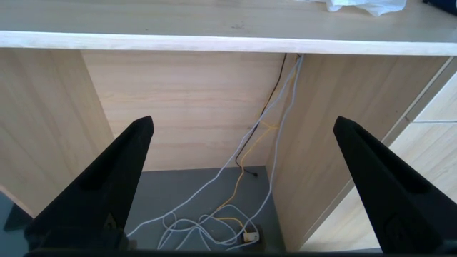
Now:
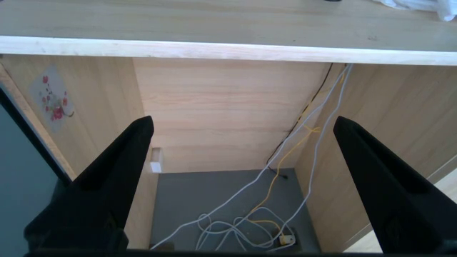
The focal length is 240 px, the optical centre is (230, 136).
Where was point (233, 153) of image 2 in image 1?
[200, 151]
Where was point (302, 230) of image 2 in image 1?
[267, 227]
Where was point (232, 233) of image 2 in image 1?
[196, 230]
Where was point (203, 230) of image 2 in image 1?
[167, 228]
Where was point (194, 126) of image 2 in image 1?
[156, 124]
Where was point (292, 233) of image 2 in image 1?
[256, 230]
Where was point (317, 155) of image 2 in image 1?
[280, 152]
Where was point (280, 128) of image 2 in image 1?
[244, 125]
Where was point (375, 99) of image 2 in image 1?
[320, 93]
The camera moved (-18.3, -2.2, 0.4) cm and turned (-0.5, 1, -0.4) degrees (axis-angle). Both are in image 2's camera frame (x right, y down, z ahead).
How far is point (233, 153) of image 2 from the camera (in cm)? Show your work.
Same point in image 1: (200, 151)
Lens distortion: small
Corrected for the turn = (200, 151) rotated by (0.5, -1, 0.4) degrees = (196, 149)
Parallax in x = 196 − 233 = -37 px
Pixels from centre = 196 − 230 = -34 px
Depth = (focal length × move right − pixels from centre × move ahead) ÷ parallax = (240 × (-18.3) − (-34) × 0.4) ÷ (-37) = (-4392 − (-13.6)) ÷ (-37) = -4378.4 ÷ (-37) = 118.3 cm
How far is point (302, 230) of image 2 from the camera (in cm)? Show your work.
Same point in image 1: (267, 227)
Lens distortion: small
Corrected for the turn = (267, 227) rotated by (0.5, -1, 0.4) degrees = (262, 225)
Parallax in x = 262 − 302 = -40 px
Pixels from centre = 262 − 230 = 32 px
Depth = (focal length × move right − pixels from centre × move ahead) ÷ parallax = (240 × (-18.3) − 32 × 0.4) ÷ (-40) = (-4392 − 12.8) ÷ (-40) = -4404.8 ÷ (-40) = 110.1 cm
